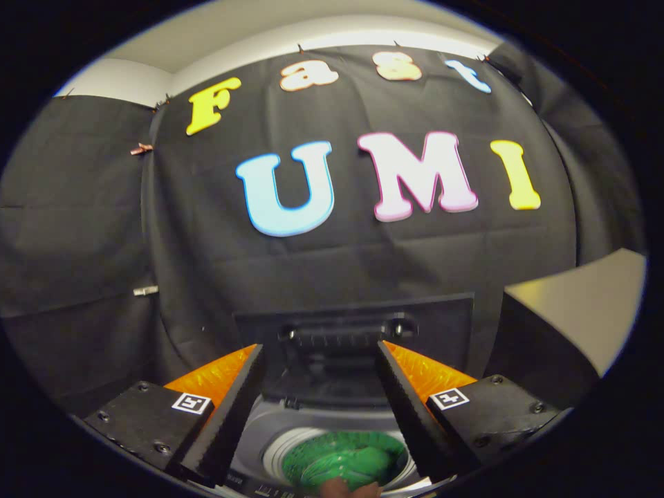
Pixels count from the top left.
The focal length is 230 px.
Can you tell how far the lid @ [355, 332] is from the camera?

283 mm

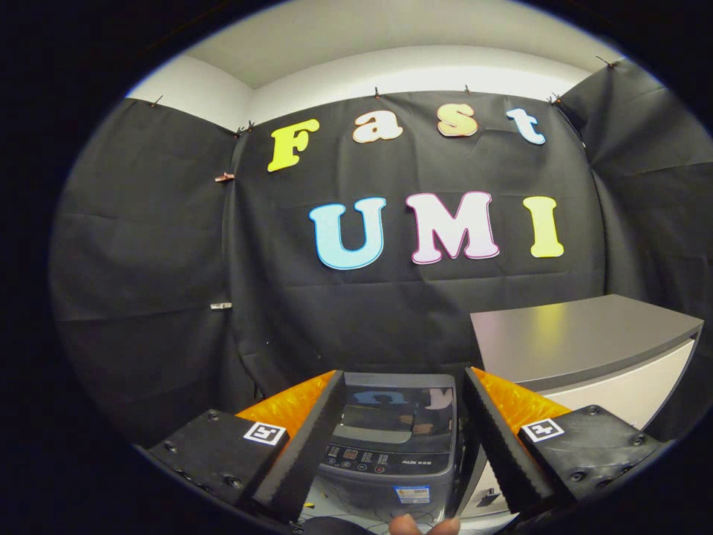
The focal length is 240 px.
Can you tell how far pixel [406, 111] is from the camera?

924 mm

